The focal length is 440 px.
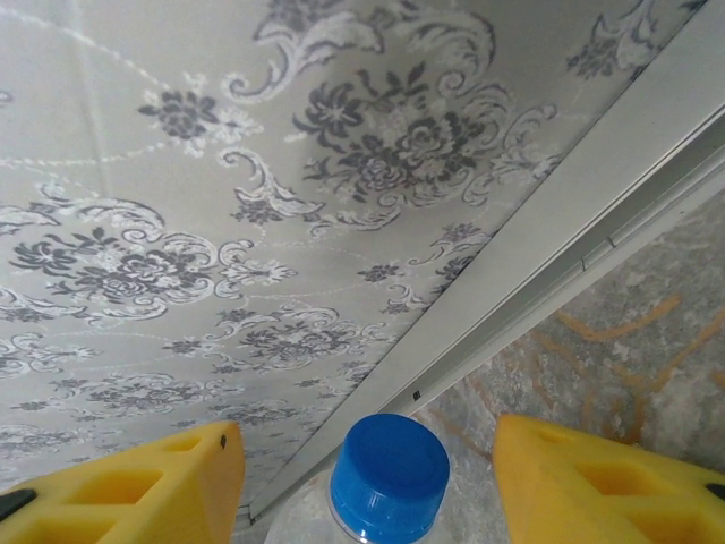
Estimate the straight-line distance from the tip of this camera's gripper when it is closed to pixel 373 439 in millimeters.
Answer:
24

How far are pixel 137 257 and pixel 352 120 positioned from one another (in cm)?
7.3

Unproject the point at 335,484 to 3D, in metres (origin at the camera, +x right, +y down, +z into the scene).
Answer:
(-0.007, 0.055, 0.114)

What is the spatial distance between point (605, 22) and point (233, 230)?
0.100 metres

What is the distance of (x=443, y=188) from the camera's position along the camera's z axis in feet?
0.408

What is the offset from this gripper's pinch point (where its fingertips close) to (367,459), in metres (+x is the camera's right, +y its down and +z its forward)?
(0.000, 0.012, 0.017)

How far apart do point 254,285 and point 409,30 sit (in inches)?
3.73

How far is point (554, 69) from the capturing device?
9.6 cm

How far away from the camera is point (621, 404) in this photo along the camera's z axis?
0.281 feet

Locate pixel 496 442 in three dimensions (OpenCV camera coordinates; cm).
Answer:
(2.8, 3.6, 9.3)

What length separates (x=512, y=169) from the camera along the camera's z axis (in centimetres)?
12.2

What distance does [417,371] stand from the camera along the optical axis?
0.623 ft

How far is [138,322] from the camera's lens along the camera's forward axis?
15.6 cm

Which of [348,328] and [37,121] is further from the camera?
[348,328]

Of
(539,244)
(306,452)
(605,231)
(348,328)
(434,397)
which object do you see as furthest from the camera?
(306,452)

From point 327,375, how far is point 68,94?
0.188 m

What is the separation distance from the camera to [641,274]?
0.270 ft

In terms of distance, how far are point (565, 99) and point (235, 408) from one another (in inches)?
9.24

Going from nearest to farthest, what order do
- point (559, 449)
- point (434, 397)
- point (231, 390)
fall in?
point (559, 449) < point (434, 397) < point (231, 390)

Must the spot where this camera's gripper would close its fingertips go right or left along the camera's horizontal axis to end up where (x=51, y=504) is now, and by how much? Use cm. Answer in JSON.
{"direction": "left", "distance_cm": 4.4}

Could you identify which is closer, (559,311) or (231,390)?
(559,311)

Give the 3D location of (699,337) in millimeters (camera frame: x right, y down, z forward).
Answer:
(56, 11, 73)

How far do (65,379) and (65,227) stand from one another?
0.348 feet

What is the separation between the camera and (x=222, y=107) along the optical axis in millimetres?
89

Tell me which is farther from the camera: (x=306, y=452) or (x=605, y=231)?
(x=306, y=452)

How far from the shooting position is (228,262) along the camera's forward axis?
13.5 cm

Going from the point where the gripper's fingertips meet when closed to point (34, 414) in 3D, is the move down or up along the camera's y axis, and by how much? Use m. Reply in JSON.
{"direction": "down", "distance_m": 0.033}
